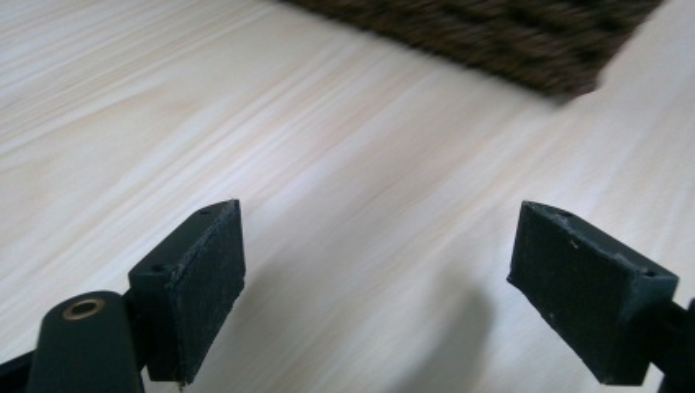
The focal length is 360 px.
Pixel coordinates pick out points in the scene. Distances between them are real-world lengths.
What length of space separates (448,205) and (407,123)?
0.04 metres

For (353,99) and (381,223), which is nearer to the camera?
(381,223)

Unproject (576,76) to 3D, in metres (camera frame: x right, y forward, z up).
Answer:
(0.092, 0.143, 0.049)

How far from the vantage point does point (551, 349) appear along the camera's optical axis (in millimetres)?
107

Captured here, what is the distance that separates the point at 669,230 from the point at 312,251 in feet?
0.42

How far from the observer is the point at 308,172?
0.437ft

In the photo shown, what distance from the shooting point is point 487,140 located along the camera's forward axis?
0.469 ft

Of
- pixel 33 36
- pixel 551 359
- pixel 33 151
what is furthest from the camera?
pixel 33 36

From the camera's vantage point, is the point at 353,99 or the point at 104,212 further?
the point at 353,99

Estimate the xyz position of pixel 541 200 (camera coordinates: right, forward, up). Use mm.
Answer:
(72, 131, -1)

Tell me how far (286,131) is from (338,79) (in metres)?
0.04

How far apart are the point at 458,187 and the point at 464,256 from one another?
2.7 cm

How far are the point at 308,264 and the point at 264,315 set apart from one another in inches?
0.81

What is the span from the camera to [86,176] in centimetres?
12.8

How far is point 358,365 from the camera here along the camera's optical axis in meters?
0.10

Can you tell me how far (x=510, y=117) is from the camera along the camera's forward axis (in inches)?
5.88

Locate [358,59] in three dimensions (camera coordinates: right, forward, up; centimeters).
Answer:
(0.5, 16.2, 6.2)

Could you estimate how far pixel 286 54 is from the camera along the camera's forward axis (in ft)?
0.53

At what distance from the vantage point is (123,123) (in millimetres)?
139

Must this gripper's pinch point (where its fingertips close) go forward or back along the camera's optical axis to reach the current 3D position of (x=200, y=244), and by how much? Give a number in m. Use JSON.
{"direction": "back", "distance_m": 0.041}

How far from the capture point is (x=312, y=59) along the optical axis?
160 millimetres

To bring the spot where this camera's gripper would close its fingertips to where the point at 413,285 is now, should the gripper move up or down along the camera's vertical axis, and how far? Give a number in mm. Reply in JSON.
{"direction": "down", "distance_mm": 21}

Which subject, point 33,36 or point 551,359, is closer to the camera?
point 551,359

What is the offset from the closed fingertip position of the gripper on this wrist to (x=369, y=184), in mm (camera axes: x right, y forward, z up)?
(-1, 18, 12)

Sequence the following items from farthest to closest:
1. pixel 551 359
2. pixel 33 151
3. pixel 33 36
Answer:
pixel 33 36
pixel 33 151
pixel 551 359

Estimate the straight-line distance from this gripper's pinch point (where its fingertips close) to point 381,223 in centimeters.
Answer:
1.1
